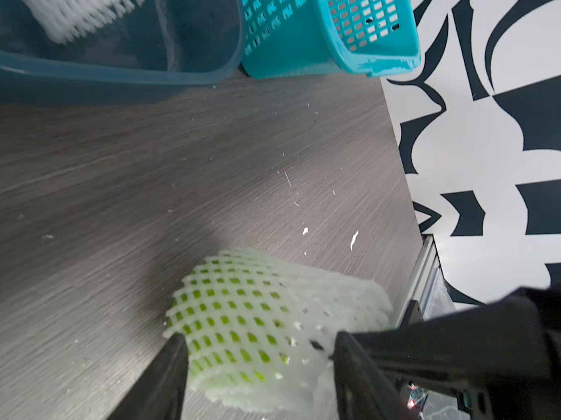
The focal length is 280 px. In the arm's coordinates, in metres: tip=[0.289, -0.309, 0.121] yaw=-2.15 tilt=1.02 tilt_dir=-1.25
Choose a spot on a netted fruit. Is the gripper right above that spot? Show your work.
Netted fruit: at (239, 314)
Going straight down, the gripper lands at: (133, 317)
Offset right in the image ≈ 0.020 m
Offset up in the image ≈ 0.006 m
Image right, in the arm's axes = (cos(yaw), sin(yaw)) = (cos(-2.15), sin(-2.15)) = (-0.547, -0.837)
Image up, in the arm's axes = (-sin(yaw), cos(yaw)) = (0.837, -0.547)
Move = offset right × image right + offset up × image up = 0.020 × (-0.547, -0.837) + 0.006 × (0.837, -0.547) = (-0.006, -0.020) m
New position = tip + move = (0.289, -0.309) + (-0.006, -0.020) = (0.283, -0.329) m
Length of the move = √((-0.006)² + (-0.020)²) = 0.021 m
Lined up (within 0.02 m)? 0.021 ≥ 0.02, so no
